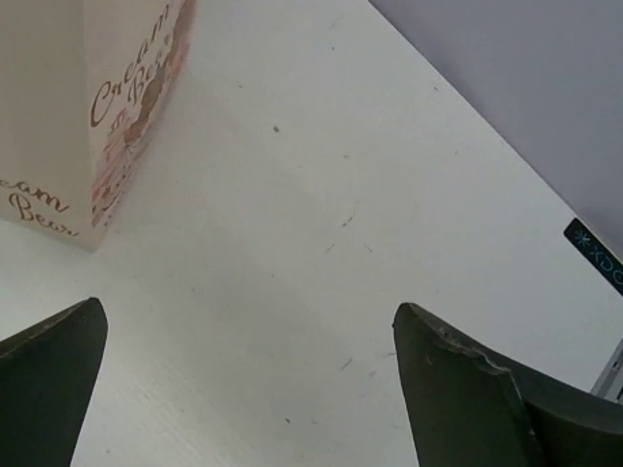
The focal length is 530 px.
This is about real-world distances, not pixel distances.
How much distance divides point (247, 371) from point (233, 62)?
302 millimetres

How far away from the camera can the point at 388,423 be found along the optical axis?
17.19 inches

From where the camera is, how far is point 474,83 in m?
0.61

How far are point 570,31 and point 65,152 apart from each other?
0.46 meters

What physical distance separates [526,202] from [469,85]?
0.14 meters

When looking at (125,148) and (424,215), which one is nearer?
(125,148)

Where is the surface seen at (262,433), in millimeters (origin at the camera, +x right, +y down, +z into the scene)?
(-38, 153, 397)

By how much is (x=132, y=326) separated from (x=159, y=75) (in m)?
0.19

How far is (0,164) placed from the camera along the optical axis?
31.6cm

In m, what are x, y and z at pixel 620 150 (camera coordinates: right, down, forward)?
(0.303, -0.081, 0.545)

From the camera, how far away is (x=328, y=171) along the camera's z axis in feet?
1.69

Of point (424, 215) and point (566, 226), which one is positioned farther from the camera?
point (566, 226)

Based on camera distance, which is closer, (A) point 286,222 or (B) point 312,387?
(B) point 312,387

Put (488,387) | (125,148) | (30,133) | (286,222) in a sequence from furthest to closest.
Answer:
(286,222) → (125,148) → (30,133) → (488,387)

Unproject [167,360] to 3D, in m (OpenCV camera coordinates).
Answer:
(-0.110, 0.097, 0.394)

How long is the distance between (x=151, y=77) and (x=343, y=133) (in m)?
0.26

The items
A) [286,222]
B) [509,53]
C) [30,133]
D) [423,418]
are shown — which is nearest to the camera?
[423,418]

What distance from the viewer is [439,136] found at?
0.58m

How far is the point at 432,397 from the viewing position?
4.63 inches

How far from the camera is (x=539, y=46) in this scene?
54.1cm

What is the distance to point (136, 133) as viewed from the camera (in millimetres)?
351

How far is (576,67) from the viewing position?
1.734 feet

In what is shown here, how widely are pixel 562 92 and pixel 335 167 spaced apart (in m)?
0.24
